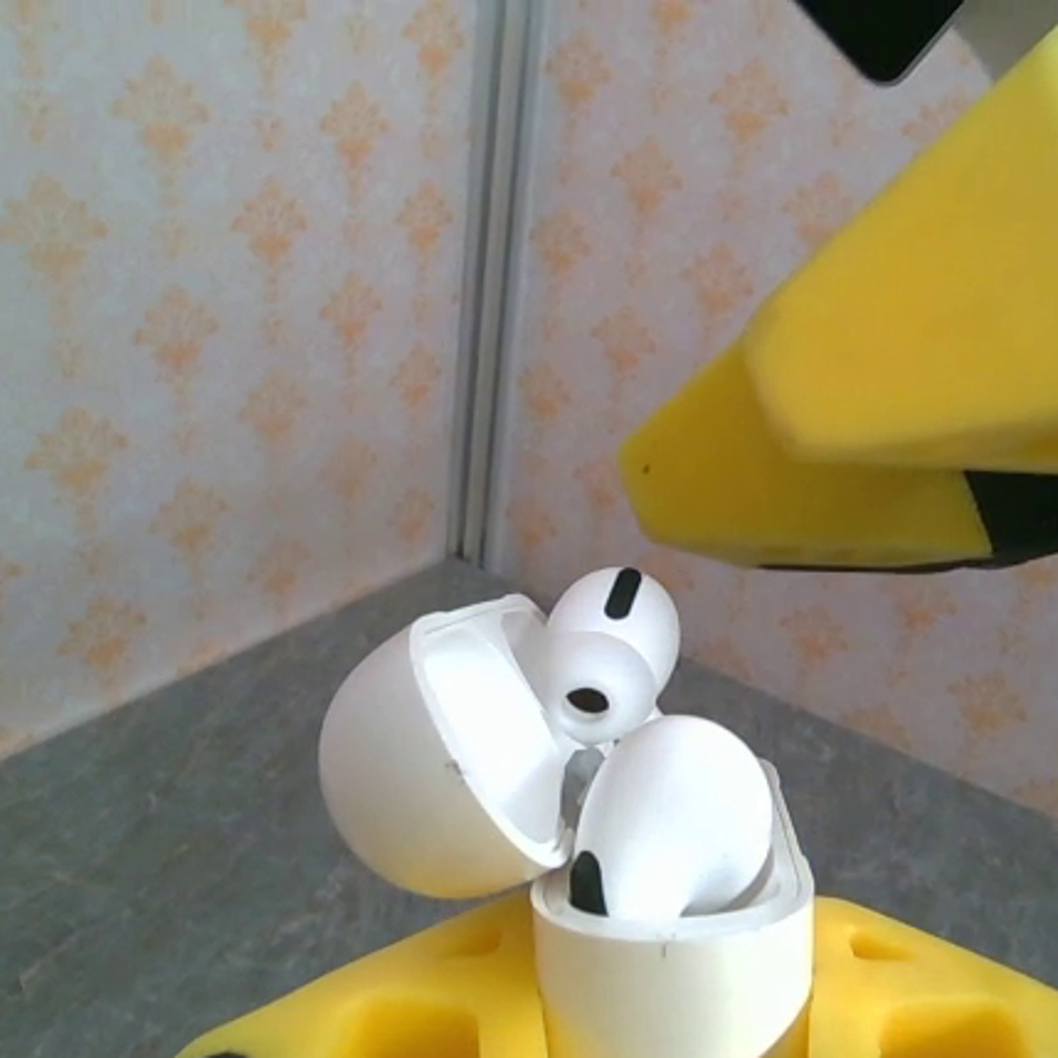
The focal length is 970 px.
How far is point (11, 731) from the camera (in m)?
0.585
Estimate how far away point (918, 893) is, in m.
0.580
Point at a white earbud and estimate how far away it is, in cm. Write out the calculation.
Location: (674, 820)
Edges: (585, 806), (770, 837)
Apparent size = √((770 − 585)² + (837 − 806)²) = 188 px
Actual size ≈ 1.4 cm
Distance = focal length × actual size ÷ apparent size = 970 × 1.4 ÷ 188 = 7.2 cm
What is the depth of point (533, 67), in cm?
72.2
